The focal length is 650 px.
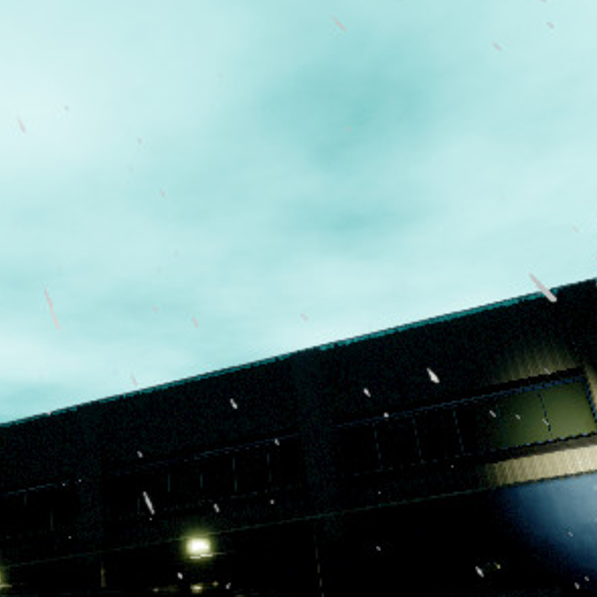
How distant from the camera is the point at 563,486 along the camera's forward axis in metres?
16.7

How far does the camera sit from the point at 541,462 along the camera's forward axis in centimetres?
1712

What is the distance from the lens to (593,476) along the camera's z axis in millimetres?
16606

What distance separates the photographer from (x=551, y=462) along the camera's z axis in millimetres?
17039

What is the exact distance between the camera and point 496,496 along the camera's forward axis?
674 inches
